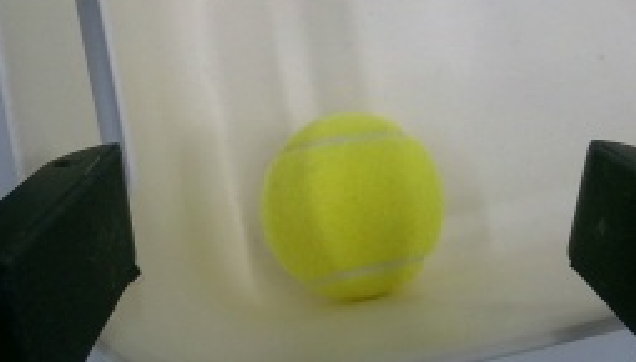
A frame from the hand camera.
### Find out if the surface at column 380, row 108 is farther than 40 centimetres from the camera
no

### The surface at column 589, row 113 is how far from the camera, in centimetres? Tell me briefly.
The camera sees the surface at column 589, row 113 at a depth of 25.0 centimetres.

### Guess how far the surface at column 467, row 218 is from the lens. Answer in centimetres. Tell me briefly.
The surface at column 467, row 218 lies at roughly 24.1 centimetres from the camera.

